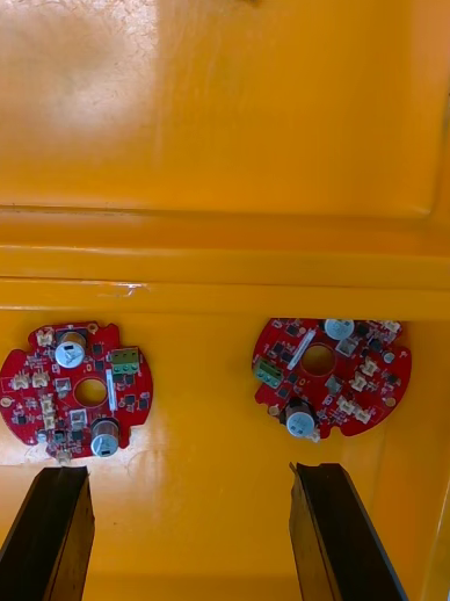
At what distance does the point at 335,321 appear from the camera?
0.251 m

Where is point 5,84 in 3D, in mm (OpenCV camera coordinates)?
(-113, -111, 219)

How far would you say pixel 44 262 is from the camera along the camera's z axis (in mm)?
189

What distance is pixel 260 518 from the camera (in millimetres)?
326

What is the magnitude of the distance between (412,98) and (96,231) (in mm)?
176

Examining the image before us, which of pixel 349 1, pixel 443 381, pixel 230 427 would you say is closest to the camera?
pixel 349 1

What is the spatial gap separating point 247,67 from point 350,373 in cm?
18.0

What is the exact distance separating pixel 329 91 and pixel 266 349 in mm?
148

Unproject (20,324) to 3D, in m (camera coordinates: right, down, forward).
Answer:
(-0.121, 0.014, 0.265)

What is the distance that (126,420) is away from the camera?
0.286 m

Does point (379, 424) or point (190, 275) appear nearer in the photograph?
point (190, 275)

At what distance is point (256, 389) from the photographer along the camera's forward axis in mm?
290

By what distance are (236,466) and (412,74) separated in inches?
10.04

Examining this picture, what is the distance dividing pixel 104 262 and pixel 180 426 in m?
0.145

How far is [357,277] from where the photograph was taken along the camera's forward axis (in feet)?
0.652

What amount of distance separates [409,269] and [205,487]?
20.3 cm

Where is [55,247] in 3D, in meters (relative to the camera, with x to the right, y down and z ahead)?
(-0.072, -0.022, 0.187)

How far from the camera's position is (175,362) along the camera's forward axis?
0.920ft

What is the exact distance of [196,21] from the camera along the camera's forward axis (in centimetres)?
21.5

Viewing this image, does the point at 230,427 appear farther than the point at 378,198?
Yes

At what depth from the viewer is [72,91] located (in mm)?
223

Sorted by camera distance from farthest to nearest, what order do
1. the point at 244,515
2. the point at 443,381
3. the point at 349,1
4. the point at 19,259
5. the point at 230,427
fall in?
the point at 244,515
the point at 230,427
the point at 443,381
the point at 349,1
the point at 19,259

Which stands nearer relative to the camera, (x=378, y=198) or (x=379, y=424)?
(x=378, y=198)
